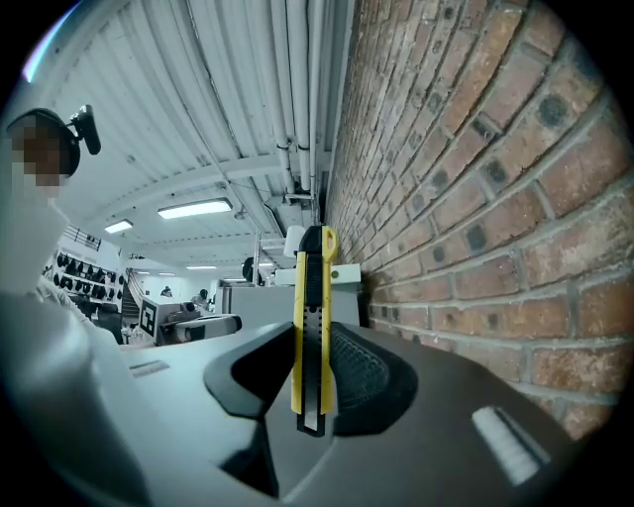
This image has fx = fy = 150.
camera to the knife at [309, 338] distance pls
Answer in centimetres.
The depth is 10.2 cm.
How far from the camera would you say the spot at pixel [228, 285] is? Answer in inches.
It's 20.9 in away.
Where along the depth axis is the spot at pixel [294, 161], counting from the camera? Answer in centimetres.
Looks like 139.7 cm.
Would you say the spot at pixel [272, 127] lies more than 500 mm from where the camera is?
Yes.
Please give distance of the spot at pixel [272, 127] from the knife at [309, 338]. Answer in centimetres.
~120.3 cm
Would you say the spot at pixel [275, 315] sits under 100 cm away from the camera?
Yes.
